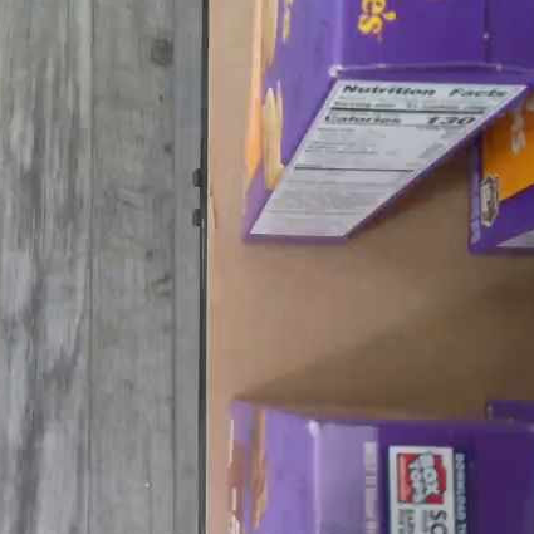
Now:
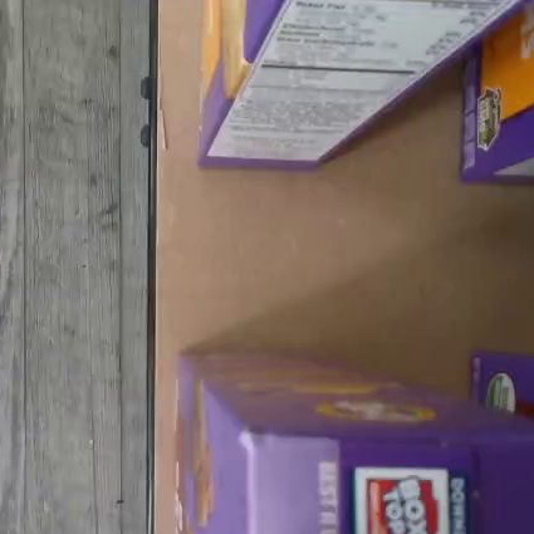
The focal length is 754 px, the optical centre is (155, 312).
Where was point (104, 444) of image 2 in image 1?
[159, 487]
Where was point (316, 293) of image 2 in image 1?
[346, 349]
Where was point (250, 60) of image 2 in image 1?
[285, 164]
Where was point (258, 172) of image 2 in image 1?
[293, 247]
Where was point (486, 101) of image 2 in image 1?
[487, 185]
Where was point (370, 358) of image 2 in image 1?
[395, 407]
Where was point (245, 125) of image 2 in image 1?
[282, 209]
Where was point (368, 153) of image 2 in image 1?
[388, 231]
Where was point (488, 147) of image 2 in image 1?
[490, 224]
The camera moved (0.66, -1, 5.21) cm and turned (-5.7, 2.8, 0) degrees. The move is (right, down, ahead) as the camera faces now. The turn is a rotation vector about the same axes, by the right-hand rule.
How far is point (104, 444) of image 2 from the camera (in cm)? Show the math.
In image 1: (159, 487)
Lens distortion: small
Without the rotation = (159, 487) rotated by (5.7, -2.8, 0) degrees = (122, 410)
Shift in y = 410 - 444 = -34 px
Pixels from centre = 410 - 312 = 98 px
Depth = (focal length · move down - pixels from centre · move ahead) / shift = (754 · (-1) - 98 · 5.21) / (-34) = (-754 - 510.58) / (-34) = -1264.58 / (-34) = 37.2 cm
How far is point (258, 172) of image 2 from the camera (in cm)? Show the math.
In image 1: (293, 247)
Lens distortion: small
Without the rotation = (293, 247) rotated by (5.7, -2.8, 0) degrees = (257, 171)
Shift in x = 257 - 258 = -1 px, too small to triangulate
Estimated depth ≈ 30.5 cm
